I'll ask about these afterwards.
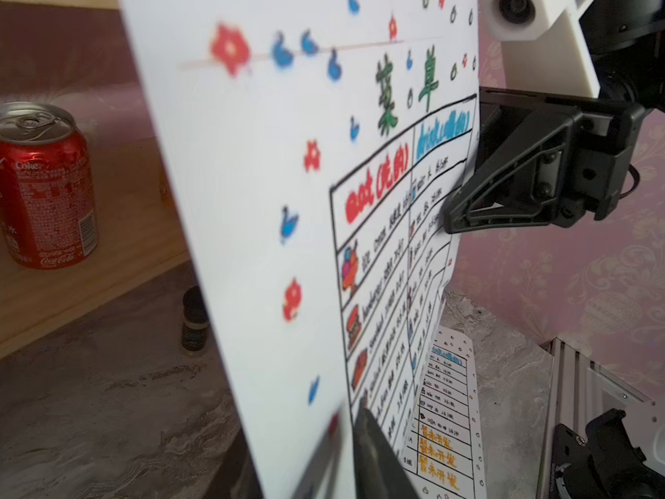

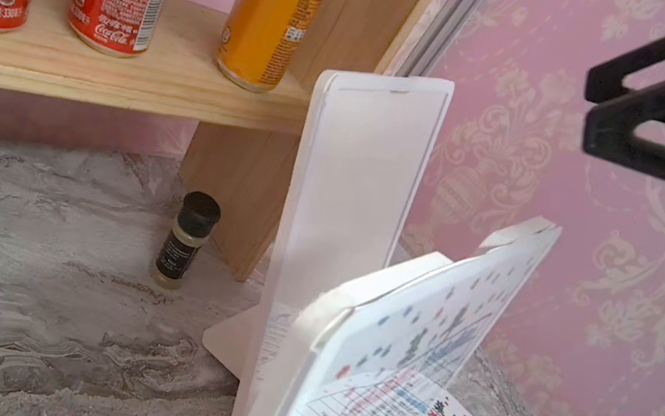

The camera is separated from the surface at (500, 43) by 913 mm.
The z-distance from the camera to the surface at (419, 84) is 463 mm.
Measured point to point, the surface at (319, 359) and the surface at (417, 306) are 59 mm apart.
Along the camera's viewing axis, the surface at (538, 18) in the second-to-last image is 168 mm out.
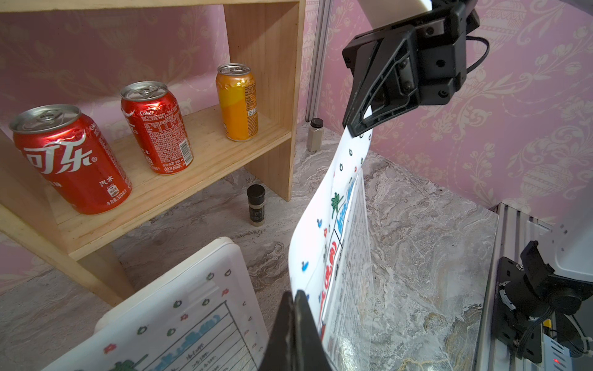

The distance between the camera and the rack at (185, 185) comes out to 315 mm.
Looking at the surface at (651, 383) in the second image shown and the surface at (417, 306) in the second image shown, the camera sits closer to the surface at (417, 306) in the second image shown.
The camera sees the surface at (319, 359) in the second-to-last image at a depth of 137 mm.
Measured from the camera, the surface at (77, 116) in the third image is 217 mm away.
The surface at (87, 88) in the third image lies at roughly 364 mm from the camera.
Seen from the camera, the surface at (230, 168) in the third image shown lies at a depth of 356 mm.
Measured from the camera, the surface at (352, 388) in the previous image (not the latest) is 179 mm away.
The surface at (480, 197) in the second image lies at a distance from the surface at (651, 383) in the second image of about 334 mm.
